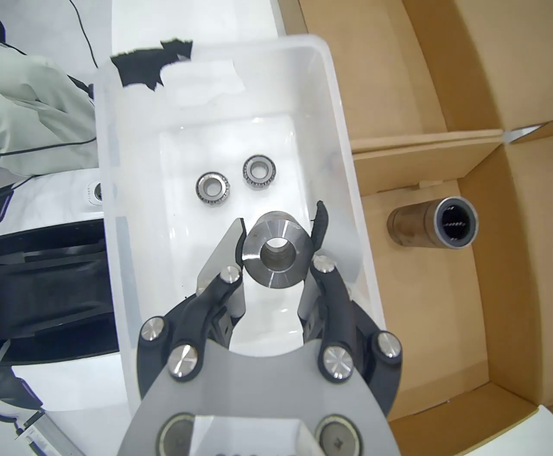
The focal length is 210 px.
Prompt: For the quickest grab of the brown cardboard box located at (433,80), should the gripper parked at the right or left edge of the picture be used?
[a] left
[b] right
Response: [b] right

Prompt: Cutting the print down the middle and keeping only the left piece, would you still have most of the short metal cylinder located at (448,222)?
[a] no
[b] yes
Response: [a] no

